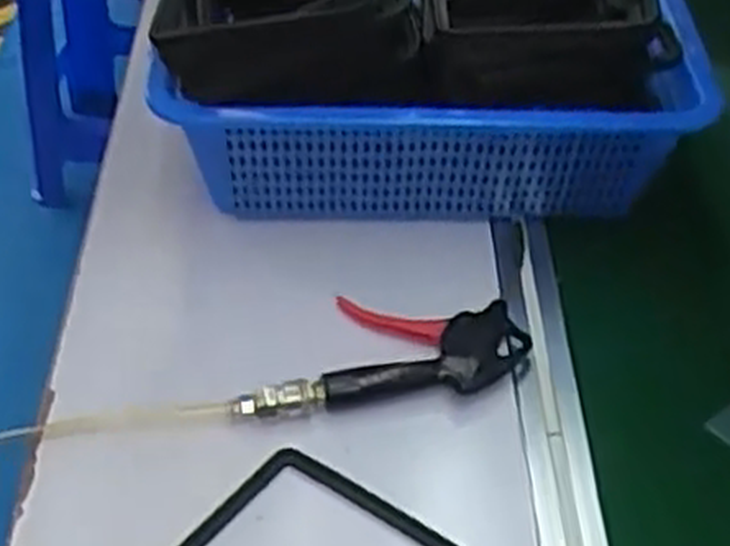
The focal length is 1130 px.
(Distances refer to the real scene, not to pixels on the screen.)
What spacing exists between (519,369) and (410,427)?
0.259 feet

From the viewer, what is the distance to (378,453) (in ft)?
2.346

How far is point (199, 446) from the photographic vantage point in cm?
68.3

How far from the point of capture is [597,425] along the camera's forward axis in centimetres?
84.2

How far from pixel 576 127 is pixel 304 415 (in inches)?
10.25

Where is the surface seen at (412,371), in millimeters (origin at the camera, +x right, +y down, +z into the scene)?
(30, 62, 706)

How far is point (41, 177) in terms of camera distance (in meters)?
1.890

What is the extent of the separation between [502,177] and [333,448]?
0.765ft

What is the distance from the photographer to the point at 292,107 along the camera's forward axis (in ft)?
2.396

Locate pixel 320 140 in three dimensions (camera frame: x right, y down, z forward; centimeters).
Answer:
(-2.9, -8.7, 76.0)

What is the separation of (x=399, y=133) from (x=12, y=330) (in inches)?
47.77

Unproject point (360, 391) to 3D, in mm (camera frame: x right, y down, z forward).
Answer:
(-3, 74, 703)

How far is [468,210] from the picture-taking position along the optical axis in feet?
2.790

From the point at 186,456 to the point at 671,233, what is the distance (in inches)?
36.02

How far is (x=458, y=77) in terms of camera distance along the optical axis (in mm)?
777

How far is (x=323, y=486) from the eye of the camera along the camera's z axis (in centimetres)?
65.7

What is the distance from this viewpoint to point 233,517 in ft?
2.099
